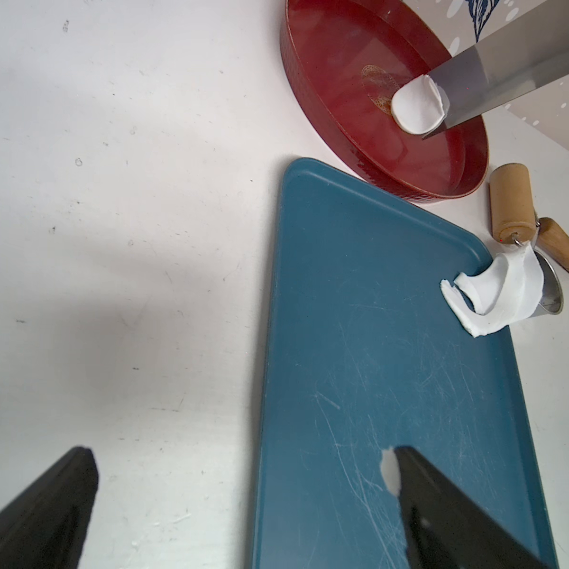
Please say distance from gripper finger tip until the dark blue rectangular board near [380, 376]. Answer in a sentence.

I estimate 18.1 cm.

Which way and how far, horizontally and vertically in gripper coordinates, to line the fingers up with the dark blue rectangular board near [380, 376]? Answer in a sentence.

You'd move 10.2 cm to the right and 8.4 cm down.

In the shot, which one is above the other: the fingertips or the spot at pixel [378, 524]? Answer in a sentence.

In the shot, the fingertips are above the spot at pixel [378, 524].

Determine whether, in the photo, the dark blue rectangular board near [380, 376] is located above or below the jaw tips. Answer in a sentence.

In the photo, the dark blue rectangular board near [380, 376] is above the jaw tips.

